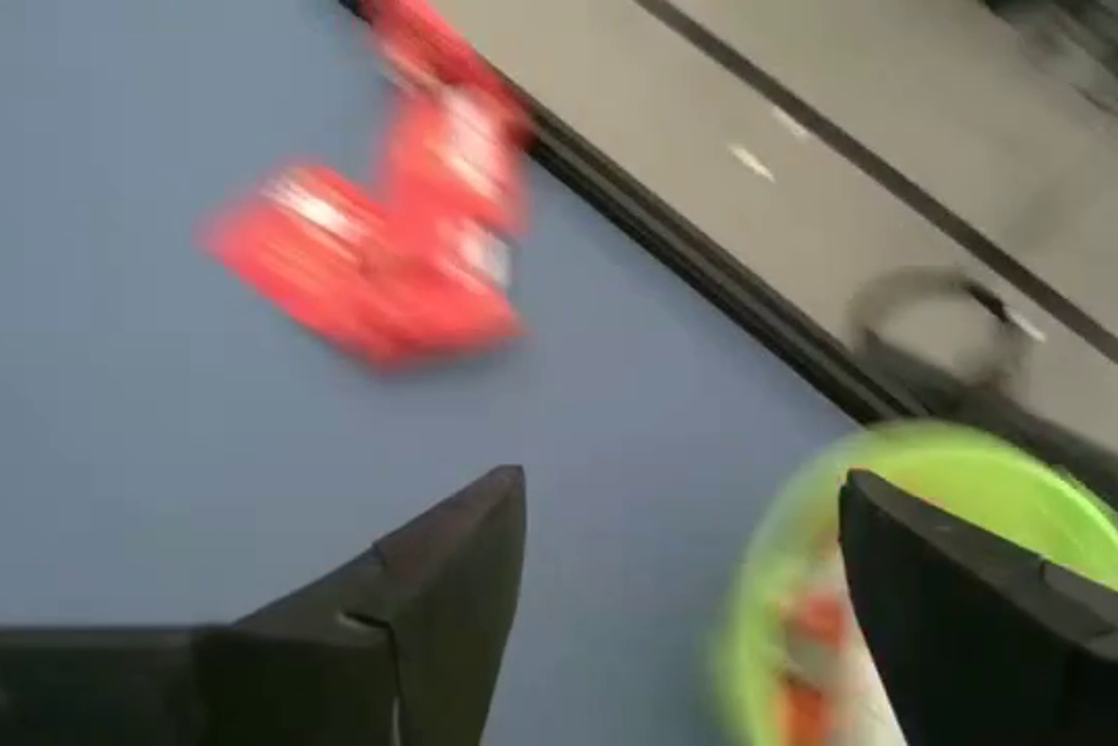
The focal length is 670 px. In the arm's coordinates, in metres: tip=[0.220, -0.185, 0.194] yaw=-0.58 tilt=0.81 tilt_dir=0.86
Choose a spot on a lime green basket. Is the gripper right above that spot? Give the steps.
Lime green basket: at (998, 492)
Where the gripper would land: (586, 616)
Gap right in the image ≈ 0.137 m
Gap up in the image ≈ 0.034 m
Image right, in the arm's axes = (cos(yaw), sin(yaw)) = (cos(-0.58), sin(-0.58)) = (0.836, -0.548)
Image up, in the arm's axes = (-sin(yaw), cos(yaw)) = (0.548, 0.836)
Move = gap right × image right + gap up × image up = 0.137 × (0.836, -0.548) + 0.034 × (0.548, 0.836) = (0.133, -0.047) m
Goal = tip + move = (0.220, -0.185) + (0.133, -0.047) = (0.353, -0.232) m
Length of the move = √(0.133² + (-0.047)²) = 0.141 m
Lined up (within 0.02 m)? 0.141 ≥ 0.02, so no
